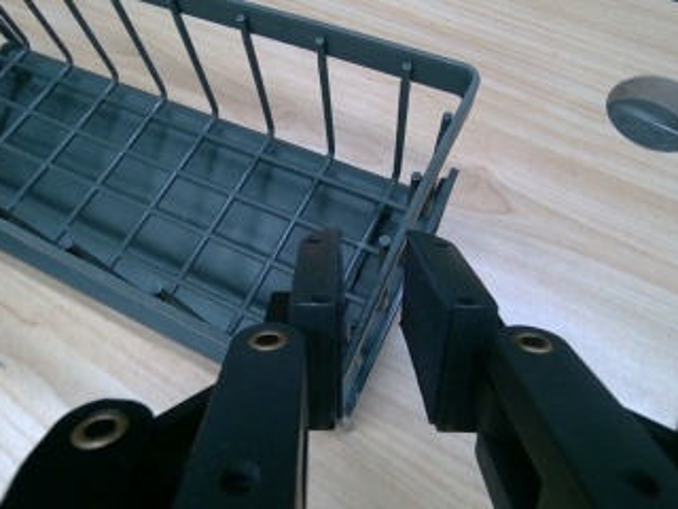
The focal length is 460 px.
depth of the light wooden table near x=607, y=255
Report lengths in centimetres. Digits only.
20.6
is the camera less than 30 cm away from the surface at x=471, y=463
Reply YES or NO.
YES
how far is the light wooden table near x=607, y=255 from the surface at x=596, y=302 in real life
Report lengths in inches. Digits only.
0.9
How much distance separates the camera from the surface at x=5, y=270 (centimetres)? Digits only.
22.1
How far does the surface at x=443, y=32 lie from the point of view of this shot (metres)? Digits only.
0.267
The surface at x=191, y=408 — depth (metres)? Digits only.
0.067
